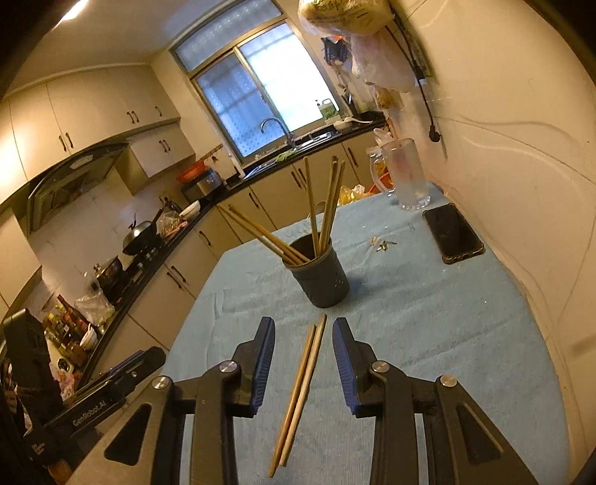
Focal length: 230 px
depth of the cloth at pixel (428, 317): 26.6 centimeters
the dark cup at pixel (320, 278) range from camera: 33.6 centimeters
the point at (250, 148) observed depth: 203.4 centimeters
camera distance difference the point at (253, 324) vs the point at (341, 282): 6.1 centimeters
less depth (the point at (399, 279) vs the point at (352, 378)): the point at (352, 378)
